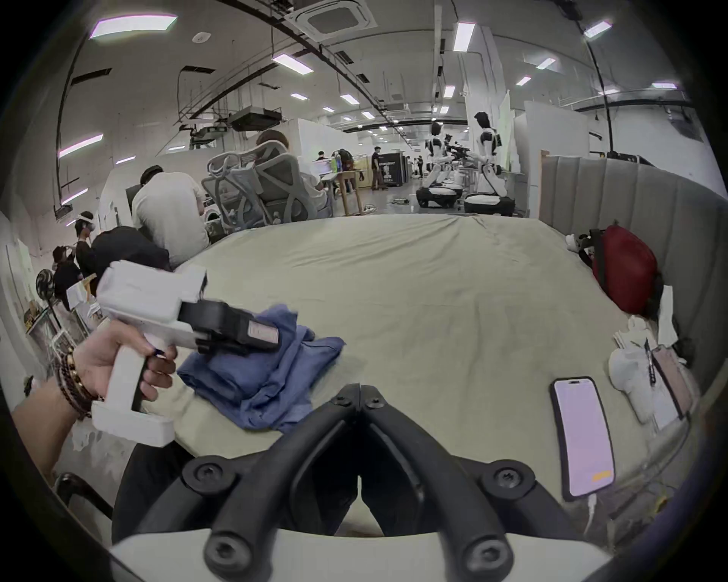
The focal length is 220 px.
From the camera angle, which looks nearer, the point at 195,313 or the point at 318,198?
the point at 195,313

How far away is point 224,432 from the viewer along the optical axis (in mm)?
190

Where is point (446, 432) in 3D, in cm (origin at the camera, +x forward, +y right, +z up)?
(18.2, 8.5, -14.6)

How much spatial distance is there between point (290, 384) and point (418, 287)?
11.95 inches

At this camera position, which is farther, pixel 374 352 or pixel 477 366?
pixel 374 352

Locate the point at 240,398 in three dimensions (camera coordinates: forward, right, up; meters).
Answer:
(0.207, -0.145, -0.126)

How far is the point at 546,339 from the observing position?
255 mm

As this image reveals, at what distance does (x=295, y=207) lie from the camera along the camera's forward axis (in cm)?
123.6

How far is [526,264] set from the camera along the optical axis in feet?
1.50

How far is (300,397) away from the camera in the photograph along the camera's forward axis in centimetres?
22.4

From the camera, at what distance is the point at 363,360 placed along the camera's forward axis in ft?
0.94

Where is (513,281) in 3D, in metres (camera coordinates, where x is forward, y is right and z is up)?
(0.402, 0.329, 0.023)

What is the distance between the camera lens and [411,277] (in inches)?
18.34

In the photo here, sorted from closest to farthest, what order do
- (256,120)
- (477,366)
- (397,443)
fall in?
(397,443) → (477,366) → (256,120)

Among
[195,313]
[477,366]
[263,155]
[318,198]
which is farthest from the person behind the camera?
[318,198]

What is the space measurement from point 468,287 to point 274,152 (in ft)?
3.75

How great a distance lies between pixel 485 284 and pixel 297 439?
1.469 feet

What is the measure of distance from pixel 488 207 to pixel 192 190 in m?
2.69

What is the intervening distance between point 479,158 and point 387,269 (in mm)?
2466

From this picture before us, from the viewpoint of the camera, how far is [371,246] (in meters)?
0.66

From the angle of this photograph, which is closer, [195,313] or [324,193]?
[195,313]

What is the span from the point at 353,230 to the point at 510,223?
2.212 feet

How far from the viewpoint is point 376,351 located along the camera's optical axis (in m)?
0.30
